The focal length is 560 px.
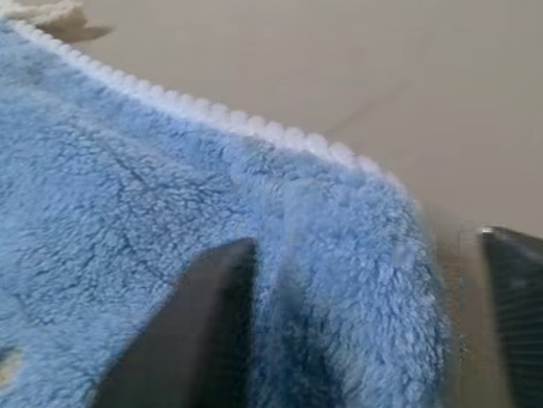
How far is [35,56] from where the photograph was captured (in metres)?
0.168

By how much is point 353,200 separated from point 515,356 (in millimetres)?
42

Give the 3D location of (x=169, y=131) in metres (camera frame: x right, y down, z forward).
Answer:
(-0.024, -0.017, 0.134)

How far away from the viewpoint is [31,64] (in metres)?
0.165

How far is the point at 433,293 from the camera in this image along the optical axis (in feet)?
0.298

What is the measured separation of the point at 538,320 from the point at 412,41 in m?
0.112

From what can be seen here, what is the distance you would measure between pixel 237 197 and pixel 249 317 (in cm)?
3.7

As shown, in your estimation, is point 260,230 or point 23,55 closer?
point 260,230

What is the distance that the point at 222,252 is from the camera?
3.33 inches

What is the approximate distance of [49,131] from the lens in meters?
0.139

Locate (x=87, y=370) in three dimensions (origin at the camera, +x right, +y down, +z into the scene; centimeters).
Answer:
(-3.0, 2.7, 9.2)

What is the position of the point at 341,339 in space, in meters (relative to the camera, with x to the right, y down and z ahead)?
(0.011, 0.022, 0.090)

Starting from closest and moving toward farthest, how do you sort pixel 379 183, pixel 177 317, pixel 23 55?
1. pixel 177 317
2. pixel 379 183
3. pixel 23 55

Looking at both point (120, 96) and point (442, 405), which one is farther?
point (120, 96)

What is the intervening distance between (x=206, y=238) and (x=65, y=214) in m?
0.031

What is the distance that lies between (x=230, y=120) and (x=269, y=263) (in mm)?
43

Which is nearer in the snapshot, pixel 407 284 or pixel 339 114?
pixel 407 284

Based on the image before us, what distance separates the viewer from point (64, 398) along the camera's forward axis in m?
0.088

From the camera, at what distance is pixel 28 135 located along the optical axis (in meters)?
0.140

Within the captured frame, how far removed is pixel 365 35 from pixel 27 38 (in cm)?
10.3

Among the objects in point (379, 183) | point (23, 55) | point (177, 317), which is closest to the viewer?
point (177, 317)

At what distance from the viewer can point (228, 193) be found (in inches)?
4.67

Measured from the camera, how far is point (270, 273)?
104 millimetres
